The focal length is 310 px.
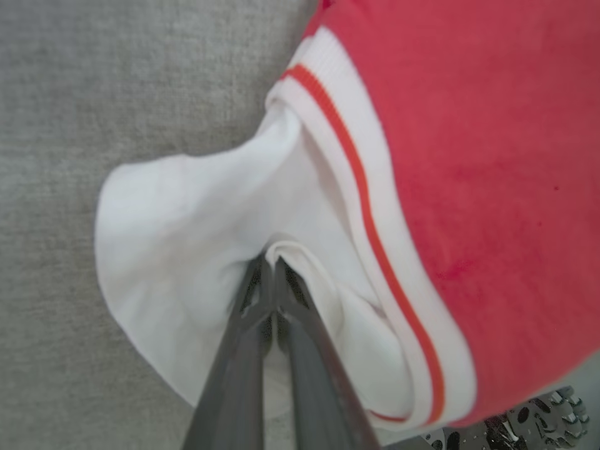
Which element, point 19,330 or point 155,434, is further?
point 155,434

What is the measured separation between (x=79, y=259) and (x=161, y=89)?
0.05 m

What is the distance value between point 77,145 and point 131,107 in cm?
1.7

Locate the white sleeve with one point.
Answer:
(176, 238)

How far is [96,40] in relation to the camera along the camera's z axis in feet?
0.22

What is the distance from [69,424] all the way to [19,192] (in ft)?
0.24

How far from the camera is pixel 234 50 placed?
76 mm

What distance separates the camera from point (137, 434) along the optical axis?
9.5cm

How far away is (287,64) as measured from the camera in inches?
3.23

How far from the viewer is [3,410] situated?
80 millimetres

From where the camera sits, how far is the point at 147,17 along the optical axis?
0.07 meters

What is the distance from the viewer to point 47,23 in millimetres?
63

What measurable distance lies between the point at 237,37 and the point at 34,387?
0.374 ft

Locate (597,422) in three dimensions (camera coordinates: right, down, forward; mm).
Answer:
(484, 322, 507)

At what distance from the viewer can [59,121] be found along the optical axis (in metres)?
0.07

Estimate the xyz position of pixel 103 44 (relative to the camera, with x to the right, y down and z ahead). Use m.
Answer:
(-0.047, -0.043, 0.067)

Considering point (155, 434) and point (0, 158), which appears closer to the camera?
point (0, 158)
